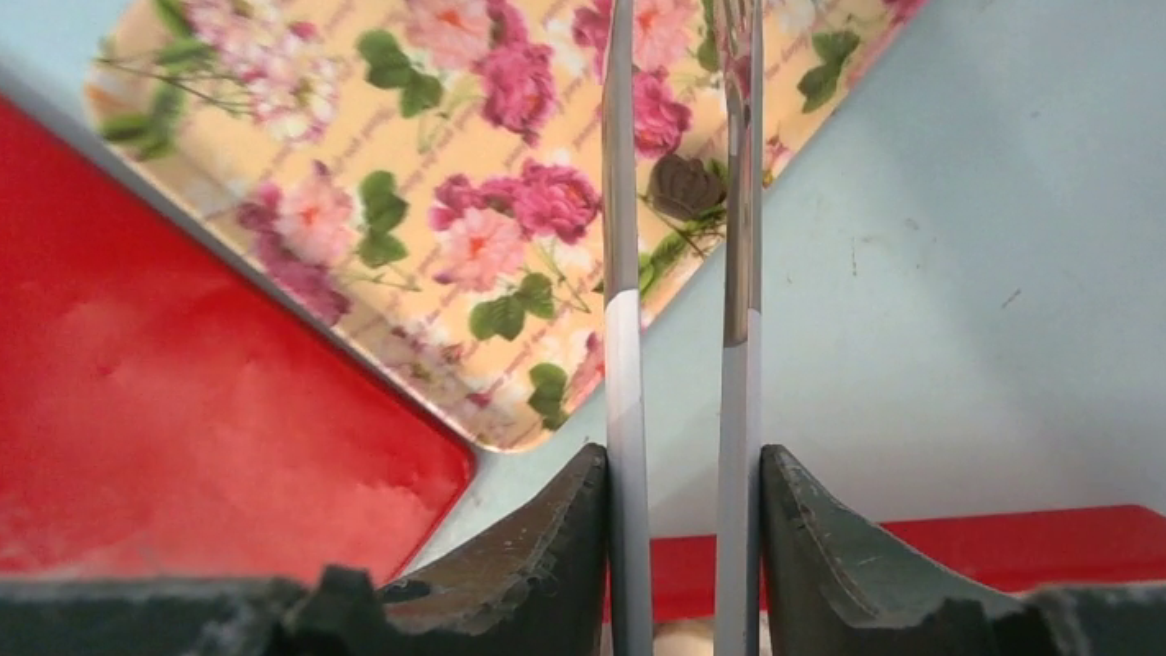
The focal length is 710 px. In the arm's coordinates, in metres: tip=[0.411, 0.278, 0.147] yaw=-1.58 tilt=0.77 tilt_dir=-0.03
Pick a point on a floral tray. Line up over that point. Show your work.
Floral tray: pixel (355, 115)
Spot straight below the gripper: (684, 380)
Gap right in the picture ≈ -0.124 m
Gap up in the picture ≈ 0.105 m
Picture right, in the arm's axes = (cos(yaw), sin(yaw)) = (cos(-1.58), sin(-1.58)) = (-0.009, -1.000)
Picture up, in the arm's axes = (-sin(yaw), cos(yaw)) = (1.000, -0.009)
Move = gap right × picture right + gap up × picture up = -0.124 × (-0.009, -1.000) + 0.105 × (1.000, -0.009) = (0.106, 0.123) m
New position = tip + move = (0.411, 0.278) + (0.106, 0.123) = (0.517, 0.401) m
Distance to move = √(0.106² + 0.123²) = 0.162 m
Lined up already (within 0.02 m)? 0.162 ≥ 0.02, so no
